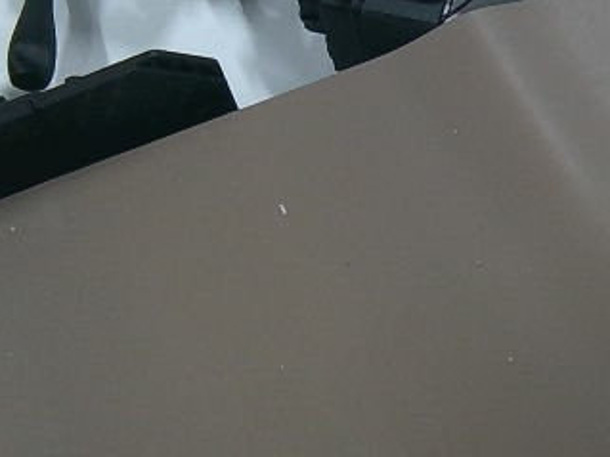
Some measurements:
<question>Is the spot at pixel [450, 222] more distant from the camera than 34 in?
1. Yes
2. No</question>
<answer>2.</answer>
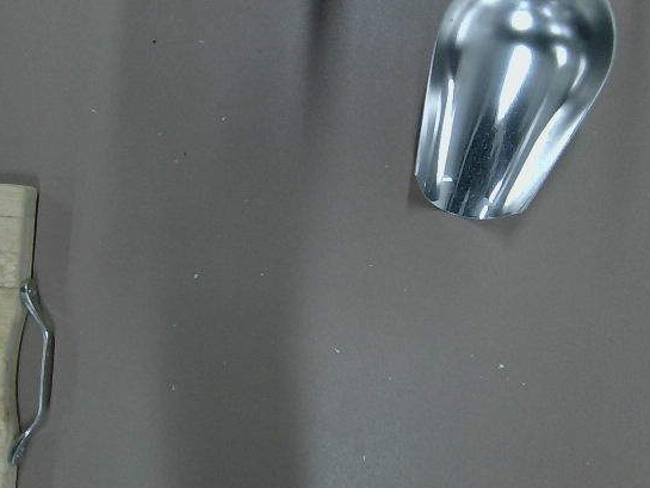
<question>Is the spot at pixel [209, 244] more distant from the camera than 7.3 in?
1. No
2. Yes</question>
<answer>2.</answer>
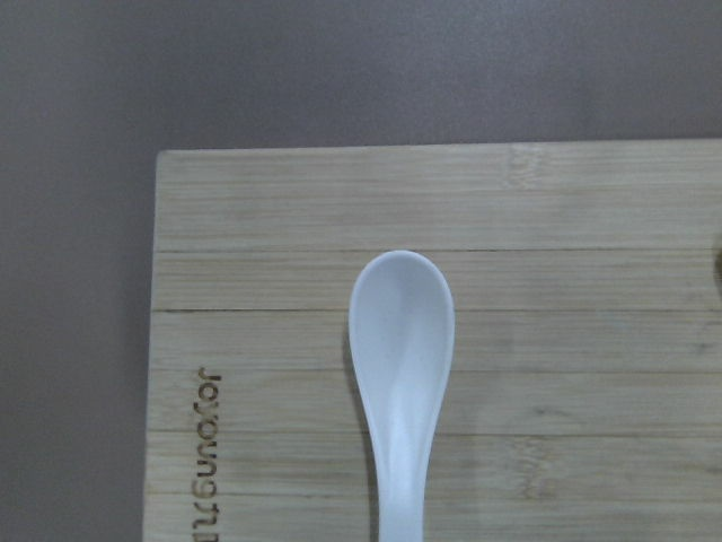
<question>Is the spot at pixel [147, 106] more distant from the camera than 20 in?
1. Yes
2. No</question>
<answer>2.</answer>
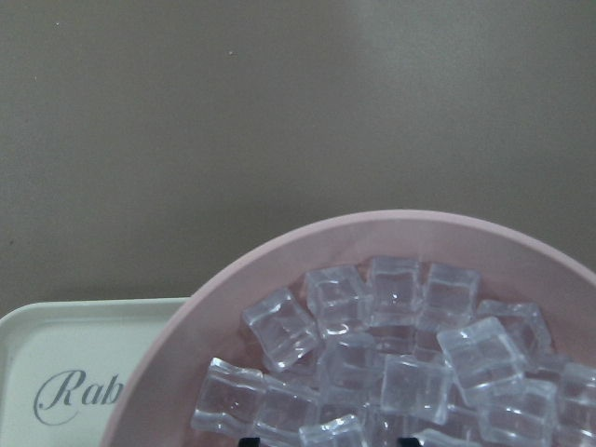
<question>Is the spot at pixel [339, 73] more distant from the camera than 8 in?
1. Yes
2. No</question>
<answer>1.</answer>
